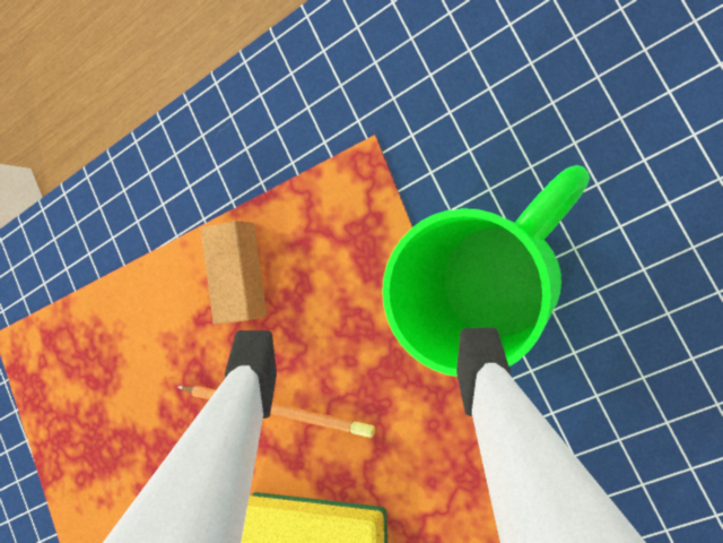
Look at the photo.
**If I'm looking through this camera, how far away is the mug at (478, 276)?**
339 mm.

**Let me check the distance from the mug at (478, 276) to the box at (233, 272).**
151 mm.

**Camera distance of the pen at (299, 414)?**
377 mm.

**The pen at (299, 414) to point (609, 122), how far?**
250 mm.

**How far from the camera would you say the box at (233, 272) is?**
372 mm.

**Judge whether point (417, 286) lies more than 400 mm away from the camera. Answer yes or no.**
No.

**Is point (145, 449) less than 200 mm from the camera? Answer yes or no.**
No.

